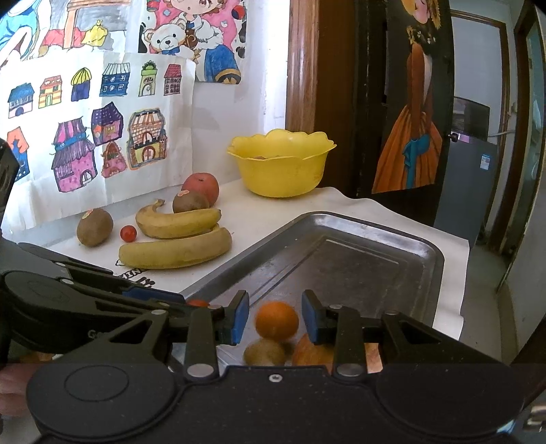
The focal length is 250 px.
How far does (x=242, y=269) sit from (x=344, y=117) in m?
0.572

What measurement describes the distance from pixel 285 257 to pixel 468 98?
2.232 meters

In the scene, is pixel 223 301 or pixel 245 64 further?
pixel 245 64

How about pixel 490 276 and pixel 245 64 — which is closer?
pixel 245 64

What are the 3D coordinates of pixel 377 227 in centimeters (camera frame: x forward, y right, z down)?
(31.9, 13.5, -1.0)

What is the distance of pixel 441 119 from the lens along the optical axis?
939mm

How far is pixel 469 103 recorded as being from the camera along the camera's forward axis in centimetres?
136.3

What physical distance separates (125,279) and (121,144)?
0.983 feet

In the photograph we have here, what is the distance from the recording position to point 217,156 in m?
0.524

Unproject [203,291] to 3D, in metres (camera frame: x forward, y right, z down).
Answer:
(0.226, -0.066, 0.051)

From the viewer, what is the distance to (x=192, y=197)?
0.361 metres

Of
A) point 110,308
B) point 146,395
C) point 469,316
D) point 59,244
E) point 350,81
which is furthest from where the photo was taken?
point 469,316

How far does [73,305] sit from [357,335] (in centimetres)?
10.8

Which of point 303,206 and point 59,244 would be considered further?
point 303,206

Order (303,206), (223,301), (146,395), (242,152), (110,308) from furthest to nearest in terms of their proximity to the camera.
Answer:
(242,152) → (303,206) → (223,301) → (110,308) → (146,395)

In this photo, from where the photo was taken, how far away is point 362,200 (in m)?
0.488

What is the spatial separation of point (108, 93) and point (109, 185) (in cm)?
15.4

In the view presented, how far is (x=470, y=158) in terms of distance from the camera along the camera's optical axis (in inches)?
48.57

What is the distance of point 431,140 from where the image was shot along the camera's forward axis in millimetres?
941

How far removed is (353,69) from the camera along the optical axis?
0.595 meters

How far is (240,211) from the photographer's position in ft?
1.407

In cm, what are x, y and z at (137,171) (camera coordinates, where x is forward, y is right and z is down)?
(38.7, -23.8, -11.1)

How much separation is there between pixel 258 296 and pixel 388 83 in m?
0.798
